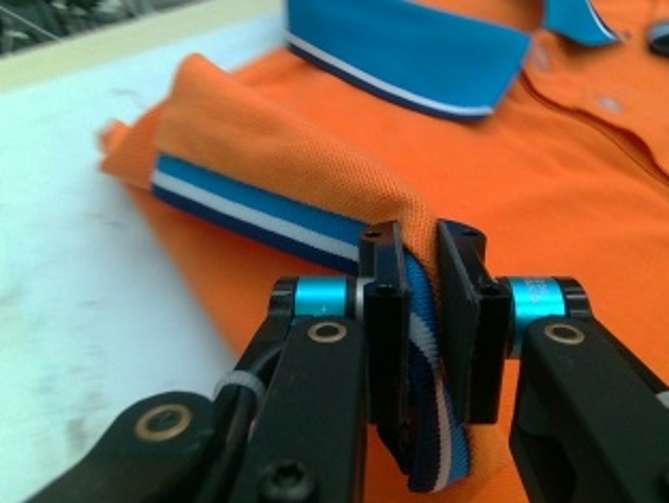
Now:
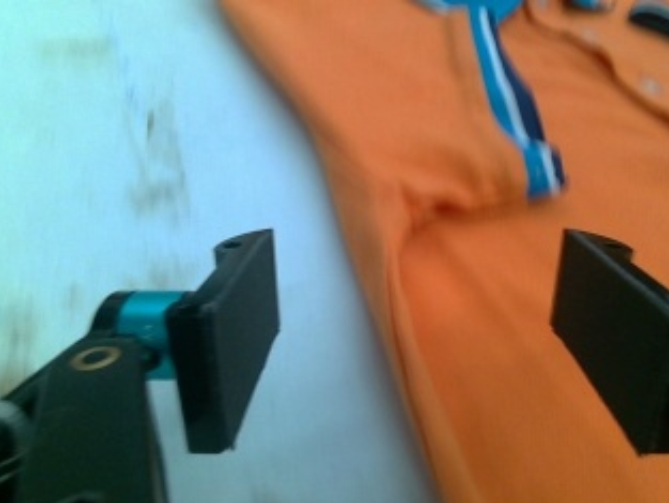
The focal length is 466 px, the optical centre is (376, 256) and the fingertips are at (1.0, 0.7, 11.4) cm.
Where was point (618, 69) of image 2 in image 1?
[659, 158]
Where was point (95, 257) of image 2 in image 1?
out of view
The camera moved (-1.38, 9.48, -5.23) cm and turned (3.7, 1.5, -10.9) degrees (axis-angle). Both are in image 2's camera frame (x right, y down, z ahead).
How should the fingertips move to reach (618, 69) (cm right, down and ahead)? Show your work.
In image 1: (659, 158)
Lens distortion: small
Without the rotation = (659, 158) rotated by (-3.7, -1.5, 10.9) degrees = (651, 243)
Shift in y = 243 - 69 = 174 px
Pixels from centre = 243 - 256 = -13 px
Depth = (focal length · move down - pixels from centre · move ahead) / shift = (466 · 9.48 - (-13) · (-5.23)) / 174 = (4417.68 - 67.99) / 174 = 4349.69 / 174 = 25.0 cm
Right of the camera ≈ 13.1 cm
Down from the camera ≈ -10.2 cm
Offset = (right, down, depth) - fingertips = (13.1, -10.2, 25.0) - (1.0, 0.7, 11.4) = (12.1, -10.9, 13.6) cm
Is that point where the fingertips would close? no
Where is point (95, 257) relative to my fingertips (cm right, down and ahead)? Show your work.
In image 1: out of view, so can't triangulate
Estimated depth ≈ 13.5 cm
Right of the camera = (x - centre x) · depth / focal length = (95 - 376) · 13.5 / 466 = -8.1 cm
Down from the camera = (y - centre y) · depth / focal length = (257 - 256) · 13.5 / 466 = 0.0 cm
Offset = (right, down, depth) - fingertips = (-8.1, 0.0, 13.5) - (1.0, 0.7, 11.4) = (-9.1, -0.7, 2.1) cm
Is that point where the fingertips would close? no
